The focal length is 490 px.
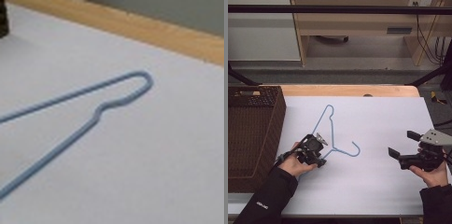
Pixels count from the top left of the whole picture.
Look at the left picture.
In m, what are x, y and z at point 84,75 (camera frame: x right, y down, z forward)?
(-0.027, -0.034, 0.481)

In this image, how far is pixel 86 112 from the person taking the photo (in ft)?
1.402

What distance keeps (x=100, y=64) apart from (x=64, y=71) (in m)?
0.037

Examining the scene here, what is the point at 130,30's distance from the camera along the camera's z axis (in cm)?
59.8

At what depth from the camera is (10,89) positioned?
0.467 meters

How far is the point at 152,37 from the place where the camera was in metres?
0.579

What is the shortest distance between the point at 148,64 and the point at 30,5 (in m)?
0.258

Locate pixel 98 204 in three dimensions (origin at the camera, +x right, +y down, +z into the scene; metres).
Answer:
(-0.009, 0.063, 0.329)

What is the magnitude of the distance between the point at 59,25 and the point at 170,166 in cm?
28.4

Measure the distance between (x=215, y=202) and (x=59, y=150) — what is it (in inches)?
5.00

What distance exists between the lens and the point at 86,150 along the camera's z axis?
0.382m

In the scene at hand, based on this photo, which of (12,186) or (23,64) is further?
(23,64)

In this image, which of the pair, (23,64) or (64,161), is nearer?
(64,161)

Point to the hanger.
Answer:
(30,170)

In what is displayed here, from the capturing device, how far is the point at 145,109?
1.395ft

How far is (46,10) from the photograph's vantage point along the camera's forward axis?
2.190ft

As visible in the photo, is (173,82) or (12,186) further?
(173,82)

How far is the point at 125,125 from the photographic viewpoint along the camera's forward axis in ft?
1.335
